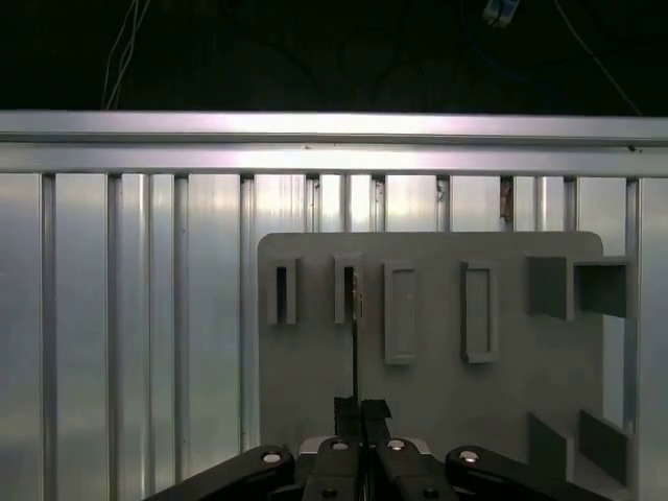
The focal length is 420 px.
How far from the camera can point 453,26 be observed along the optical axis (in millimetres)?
1082

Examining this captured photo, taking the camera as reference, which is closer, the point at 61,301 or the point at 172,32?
the point at 61,301

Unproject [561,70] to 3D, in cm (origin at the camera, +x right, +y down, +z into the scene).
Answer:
(61.3, -49.9, 109.5)

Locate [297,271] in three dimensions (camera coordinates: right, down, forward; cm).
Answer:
(-1.9, 0.9, 23.2)

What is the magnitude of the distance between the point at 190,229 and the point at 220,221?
0.019 meters

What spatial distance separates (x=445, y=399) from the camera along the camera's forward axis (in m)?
0.245

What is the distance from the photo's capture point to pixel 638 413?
25.7 centimetres

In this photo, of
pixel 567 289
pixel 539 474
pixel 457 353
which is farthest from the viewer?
pixel 457 353

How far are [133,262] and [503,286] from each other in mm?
223

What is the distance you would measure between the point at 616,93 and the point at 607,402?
1.164 meters

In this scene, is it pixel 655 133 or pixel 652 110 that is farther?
pixel 652 110

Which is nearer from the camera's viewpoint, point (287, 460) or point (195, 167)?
point (287, 460)

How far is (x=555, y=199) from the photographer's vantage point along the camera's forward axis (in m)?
0.254

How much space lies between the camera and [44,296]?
0.813 ft

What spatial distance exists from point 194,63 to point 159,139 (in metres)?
0.952

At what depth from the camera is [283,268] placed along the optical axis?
0.225 m

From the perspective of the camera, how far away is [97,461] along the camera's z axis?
0.249 m

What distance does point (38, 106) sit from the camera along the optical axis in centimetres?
105.8

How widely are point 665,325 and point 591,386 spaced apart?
0.211 feet

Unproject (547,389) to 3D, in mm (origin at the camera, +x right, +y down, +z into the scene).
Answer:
(129, 80, 247)

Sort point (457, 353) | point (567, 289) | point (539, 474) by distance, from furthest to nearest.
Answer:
point (457, 353) → point (567, 289) → point (539, 474)

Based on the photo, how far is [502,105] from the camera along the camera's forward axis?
3.579 feet

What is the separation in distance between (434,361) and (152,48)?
1.140 m
